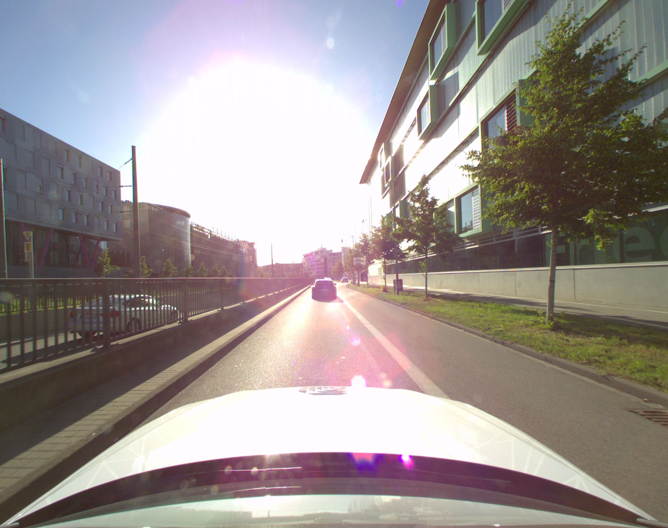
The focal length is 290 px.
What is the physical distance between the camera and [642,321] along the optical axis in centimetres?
770

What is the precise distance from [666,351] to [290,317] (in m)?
9.41

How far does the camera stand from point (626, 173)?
5.95 m

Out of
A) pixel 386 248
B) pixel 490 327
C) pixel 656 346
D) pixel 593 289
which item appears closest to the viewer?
pixel 656 346

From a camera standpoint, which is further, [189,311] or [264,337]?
[264,337]

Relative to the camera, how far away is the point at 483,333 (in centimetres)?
740

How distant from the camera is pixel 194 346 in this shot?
583 cm

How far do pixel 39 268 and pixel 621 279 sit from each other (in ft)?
225

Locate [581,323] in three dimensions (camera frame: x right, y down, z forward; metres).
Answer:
(6.46, 1.57, 7.96)

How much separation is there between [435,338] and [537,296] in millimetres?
11014

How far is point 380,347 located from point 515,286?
13838 mm

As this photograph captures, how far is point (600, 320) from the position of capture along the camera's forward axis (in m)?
8.03

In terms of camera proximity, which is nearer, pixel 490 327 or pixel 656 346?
pixel 656 346

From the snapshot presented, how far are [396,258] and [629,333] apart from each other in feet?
52.5

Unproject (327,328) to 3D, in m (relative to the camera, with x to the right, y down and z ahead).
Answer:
(-0.22, 1.93, 8.69)

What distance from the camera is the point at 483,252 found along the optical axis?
90.1 ft

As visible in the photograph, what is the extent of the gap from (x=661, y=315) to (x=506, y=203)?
507 cm

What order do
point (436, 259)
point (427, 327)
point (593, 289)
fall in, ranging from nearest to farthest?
point (427, 327) < point (593, 289) < point (436, 259)

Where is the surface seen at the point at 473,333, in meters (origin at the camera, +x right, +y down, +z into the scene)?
(3.64, 1.84, 7.81)

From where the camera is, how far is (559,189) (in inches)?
299

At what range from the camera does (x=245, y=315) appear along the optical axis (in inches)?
416

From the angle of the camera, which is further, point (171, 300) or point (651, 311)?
point (651, 311)

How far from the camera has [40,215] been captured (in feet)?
151
